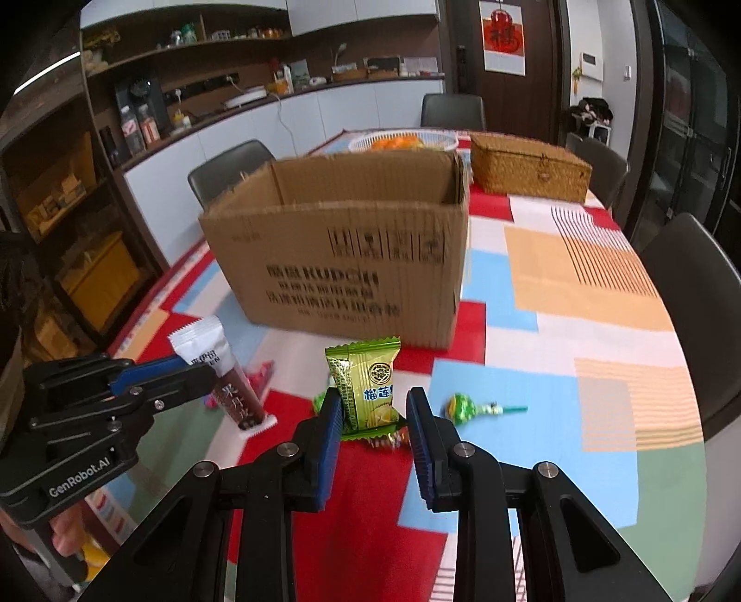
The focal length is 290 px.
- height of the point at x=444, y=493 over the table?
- Its height is 15.2 centimetres.
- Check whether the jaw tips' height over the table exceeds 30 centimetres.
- no
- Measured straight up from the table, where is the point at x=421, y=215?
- It's 14.5 centimetres up.
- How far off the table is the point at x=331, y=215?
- Its height is 14.4 centimetres.
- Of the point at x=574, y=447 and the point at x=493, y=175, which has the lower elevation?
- It's the point at x=574, y=447.
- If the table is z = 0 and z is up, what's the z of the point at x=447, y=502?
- It's 15.0 centimetres up.
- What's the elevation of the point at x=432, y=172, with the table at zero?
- It's 12.4 centimetres up.
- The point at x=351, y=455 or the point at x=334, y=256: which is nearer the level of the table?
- The point at x=351, y=455 is lower.
